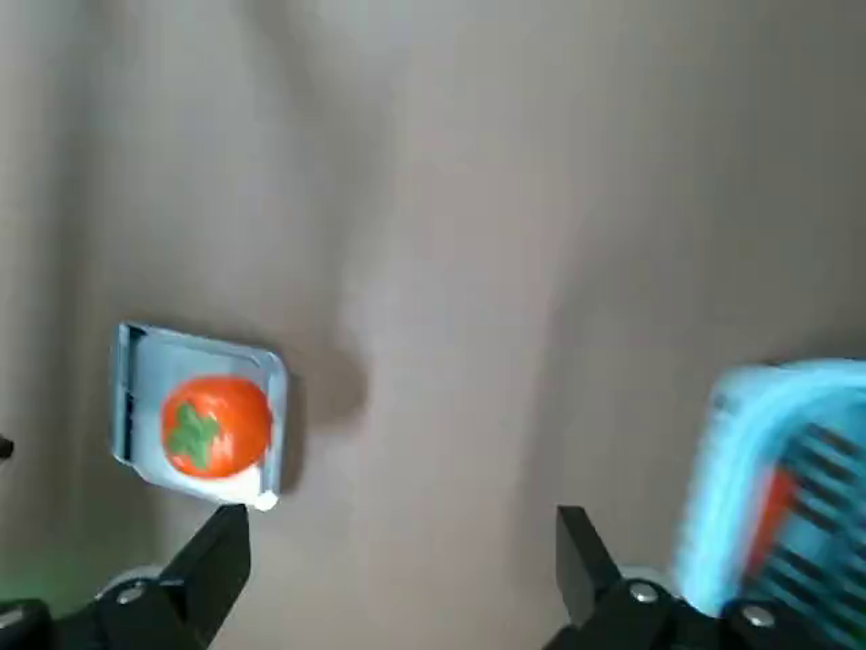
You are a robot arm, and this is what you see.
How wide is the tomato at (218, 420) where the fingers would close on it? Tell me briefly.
Close to 3.2 in.
